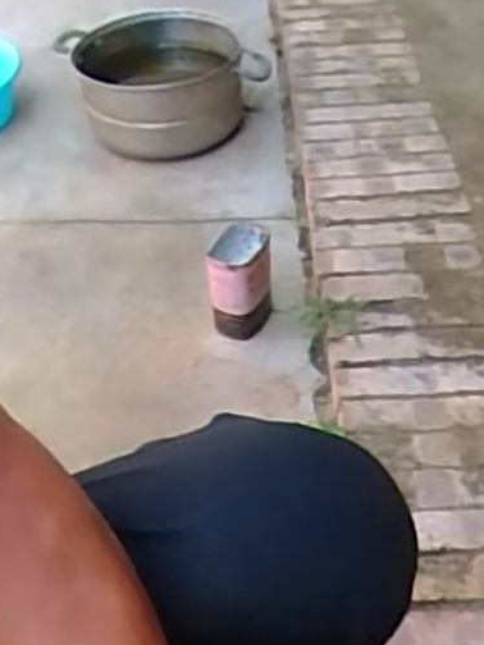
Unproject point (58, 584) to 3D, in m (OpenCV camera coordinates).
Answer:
(-0.068, 0.096, 0.315)

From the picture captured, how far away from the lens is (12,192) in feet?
4.766

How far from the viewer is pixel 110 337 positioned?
1187 millimetres

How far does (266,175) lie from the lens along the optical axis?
1.462 m

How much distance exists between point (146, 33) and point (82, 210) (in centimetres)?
38.8

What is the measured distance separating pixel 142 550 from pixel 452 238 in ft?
3.213

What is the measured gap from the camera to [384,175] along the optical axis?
1.368 metres

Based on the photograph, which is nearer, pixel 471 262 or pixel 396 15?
pixel 471 262

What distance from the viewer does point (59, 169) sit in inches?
60.30

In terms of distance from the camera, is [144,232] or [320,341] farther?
[144,232]

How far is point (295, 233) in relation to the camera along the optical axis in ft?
4.400

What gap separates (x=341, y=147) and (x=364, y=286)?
1.101 feet

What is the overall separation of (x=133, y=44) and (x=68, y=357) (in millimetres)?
674

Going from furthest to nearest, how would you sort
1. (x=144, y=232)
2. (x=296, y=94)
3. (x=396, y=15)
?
(x=396, y=15) > (x=296, y=94) > (x=144, y=232)

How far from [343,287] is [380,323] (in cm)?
8.5

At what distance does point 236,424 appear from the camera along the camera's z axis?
42.1 cm

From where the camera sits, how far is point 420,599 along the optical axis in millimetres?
852

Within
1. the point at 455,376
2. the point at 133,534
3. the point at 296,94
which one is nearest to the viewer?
the point at 133,534

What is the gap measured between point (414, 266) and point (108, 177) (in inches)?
22.10

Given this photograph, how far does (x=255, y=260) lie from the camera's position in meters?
1.161

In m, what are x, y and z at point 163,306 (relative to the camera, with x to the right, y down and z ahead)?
(-0.108, -0.022, 1.196)

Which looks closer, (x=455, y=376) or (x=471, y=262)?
(x=455, y=376)

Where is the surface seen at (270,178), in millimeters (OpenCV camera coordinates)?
(47, -238, 1465)
